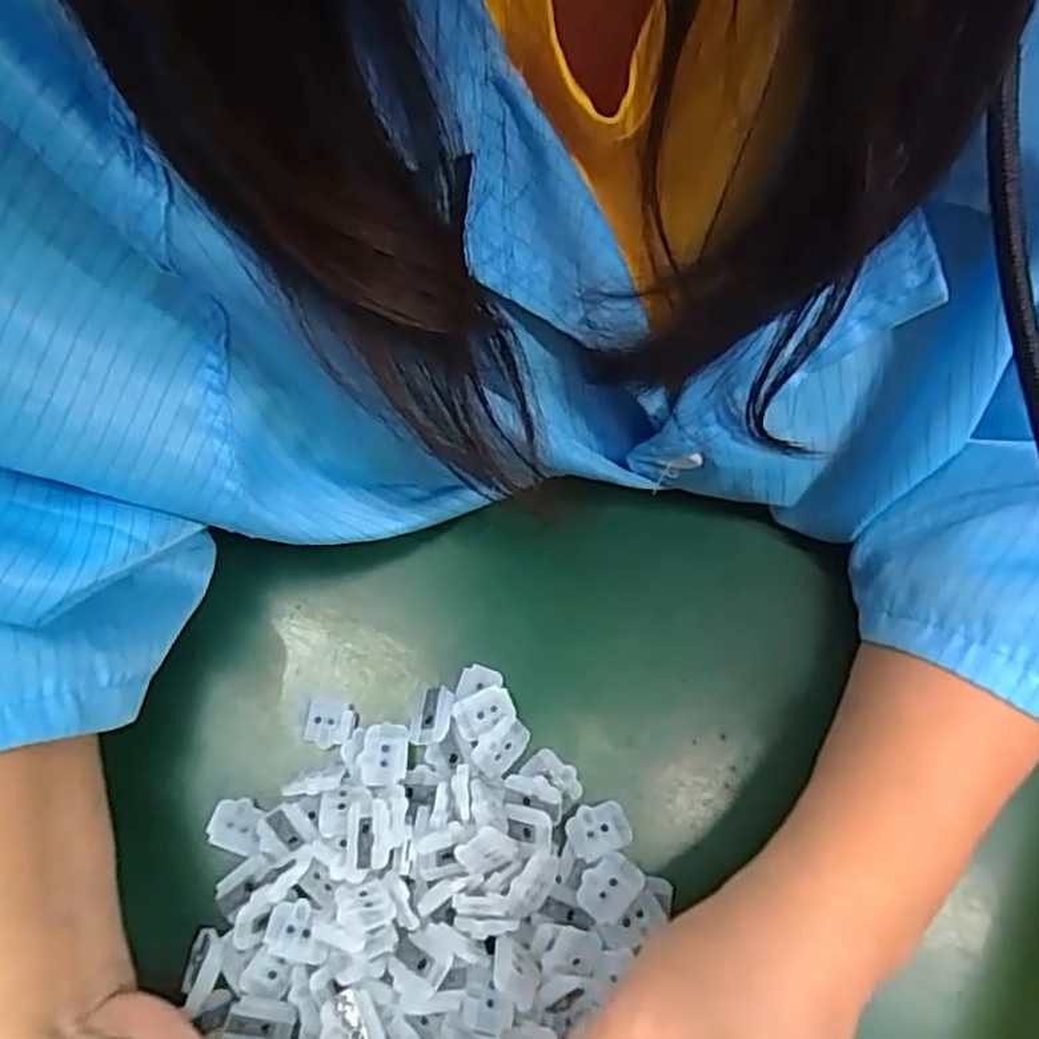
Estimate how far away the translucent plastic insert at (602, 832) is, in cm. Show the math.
Edges: (564, 832), (632, 832)
True size ≈ 2.4 cm
Size in the image = 632 - 564 = 68 px
Focal length ≈ 780 px
Distance = focal length · true size / size in the image = 780 · 2.4 / 68 = 27.5 cm
